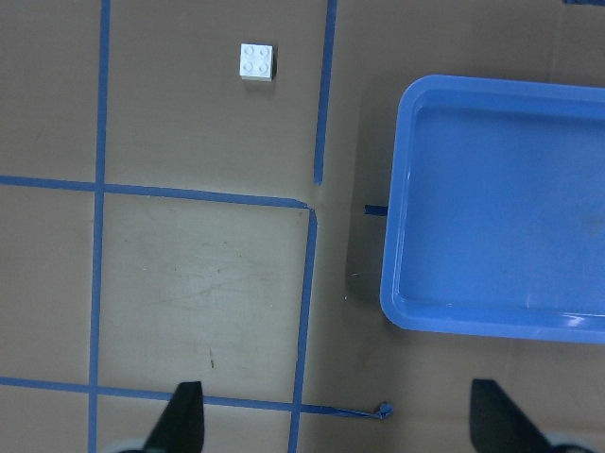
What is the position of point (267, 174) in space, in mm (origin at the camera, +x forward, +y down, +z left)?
(484, -57, 44)

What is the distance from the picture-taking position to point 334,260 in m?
0.493

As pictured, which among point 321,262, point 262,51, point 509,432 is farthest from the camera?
point 321,262

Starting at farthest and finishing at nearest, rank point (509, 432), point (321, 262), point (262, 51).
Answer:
point (321, 262)
point (262, 51)
point (509, 432)

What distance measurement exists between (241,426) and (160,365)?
0.394 ft

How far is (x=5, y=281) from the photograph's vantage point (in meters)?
0.504

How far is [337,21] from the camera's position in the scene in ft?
1.523

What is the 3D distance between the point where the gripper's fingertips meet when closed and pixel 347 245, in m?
0.334

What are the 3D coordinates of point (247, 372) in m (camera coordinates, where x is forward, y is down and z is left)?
(0.511, 0.172, 0.069)

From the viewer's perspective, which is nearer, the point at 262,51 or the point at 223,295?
the point at 262,51

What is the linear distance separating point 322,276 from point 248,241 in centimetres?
9.3

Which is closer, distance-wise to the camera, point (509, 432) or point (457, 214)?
point (509, 432)

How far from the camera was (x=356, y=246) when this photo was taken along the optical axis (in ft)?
1.610

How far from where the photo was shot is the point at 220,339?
0.507m

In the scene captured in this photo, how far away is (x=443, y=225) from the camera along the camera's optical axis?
48.4cm

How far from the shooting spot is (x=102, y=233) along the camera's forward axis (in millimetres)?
496

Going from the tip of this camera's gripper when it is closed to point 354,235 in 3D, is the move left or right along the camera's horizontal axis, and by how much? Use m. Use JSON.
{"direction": "right", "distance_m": 0.042}

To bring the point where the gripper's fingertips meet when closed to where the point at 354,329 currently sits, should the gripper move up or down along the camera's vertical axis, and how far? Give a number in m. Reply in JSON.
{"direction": "down", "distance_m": 0.061}

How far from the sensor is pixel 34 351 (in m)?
0.513

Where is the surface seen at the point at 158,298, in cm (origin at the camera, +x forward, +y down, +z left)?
(50.3, 8.4, 17.1)

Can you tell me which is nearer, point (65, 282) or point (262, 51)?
point (262, 51)

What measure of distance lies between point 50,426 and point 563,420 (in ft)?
2.000

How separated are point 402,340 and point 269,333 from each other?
15.2cm

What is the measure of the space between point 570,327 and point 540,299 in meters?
0.041

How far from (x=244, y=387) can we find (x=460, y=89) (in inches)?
16.00

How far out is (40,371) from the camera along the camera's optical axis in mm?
516

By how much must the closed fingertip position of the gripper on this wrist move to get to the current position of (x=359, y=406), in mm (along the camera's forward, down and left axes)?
(352, 154, -50)
